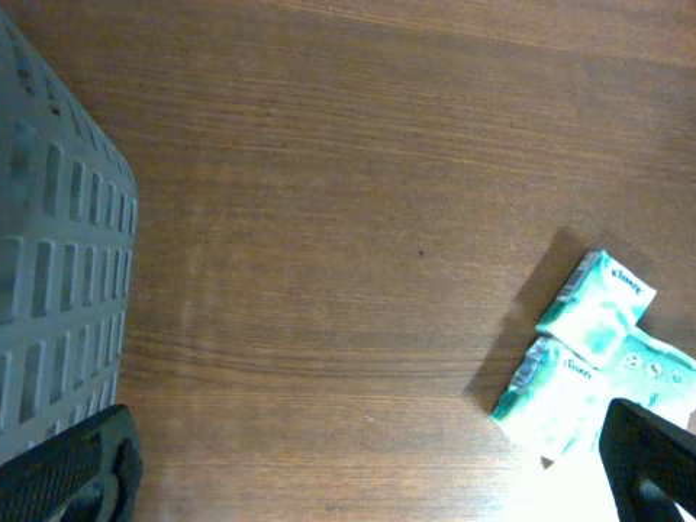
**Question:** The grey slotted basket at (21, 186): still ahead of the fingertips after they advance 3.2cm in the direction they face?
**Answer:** yes

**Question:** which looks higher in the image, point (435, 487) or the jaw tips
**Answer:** the jaw tips

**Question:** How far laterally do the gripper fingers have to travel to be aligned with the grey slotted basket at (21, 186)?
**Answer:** 11.1cm to the left

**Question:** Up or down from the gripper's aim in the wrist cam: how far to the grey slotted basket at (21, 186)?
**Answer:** 2.9cm up

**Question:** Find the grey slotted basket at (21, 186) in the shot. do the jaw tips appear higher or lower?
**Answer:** lower

